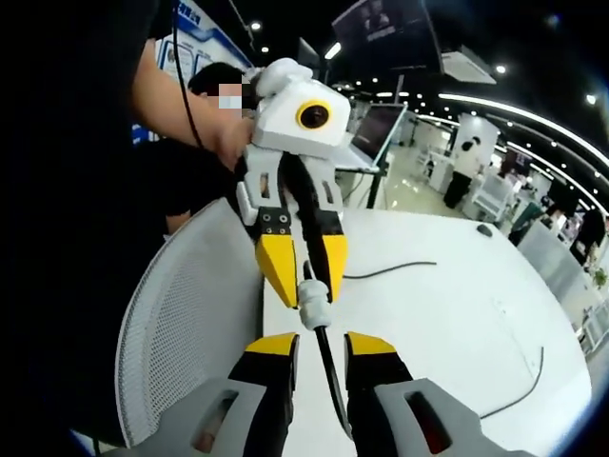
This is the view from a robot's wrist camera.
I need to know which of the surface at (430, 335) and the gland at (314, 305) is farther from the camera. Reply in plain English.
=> Between the gland at (314, 305) and the surface at (430, 335), the one that lies farther from the camera is the surface at (430, 335).
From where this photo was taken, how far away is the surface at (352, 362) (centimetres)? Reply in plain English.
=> The surface at (352, 362) sits 7.4 centimetres from the camera.
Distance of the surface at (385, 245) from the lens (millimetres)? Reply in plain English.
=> From where the picture was taken, the surface at (385, 245) is about 531 millimetres away.
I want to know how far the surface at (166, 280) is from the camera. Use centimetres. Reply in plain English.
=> Relative to the camera, the surface at (166, 280) sits at a depth of 18.8 centimetres.
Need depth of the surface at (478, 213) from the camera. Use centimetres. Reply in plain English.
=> The surface at (478, 213) lies at roughly 247.0 centimetres from the camera.
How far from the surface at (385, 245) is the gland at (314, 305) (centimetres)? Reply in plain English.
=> The gland at (314, 305) and the surface at (385, 245) sit about 45.6 centimetres from each other.
